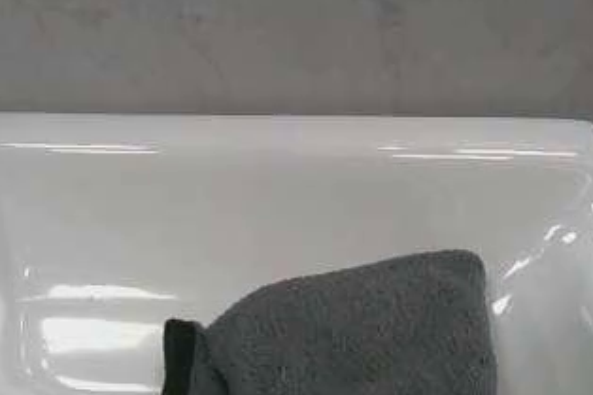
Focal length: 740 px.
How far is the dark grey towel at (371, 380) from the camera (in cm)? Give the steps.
Actual span ≈ 9.1 cm
Edges: (189, 391), (495, 373)
Apparent span = √((495 - 189)² + (391 - 373)²) = 307 px
Distance = focal length × actual span / apparent span = 740 × 9.1 / 307 = 21.9 cm
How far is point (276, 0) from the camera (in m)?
0.248
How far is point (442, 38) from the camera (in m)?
0.256
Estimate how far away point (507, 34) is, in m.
0.255
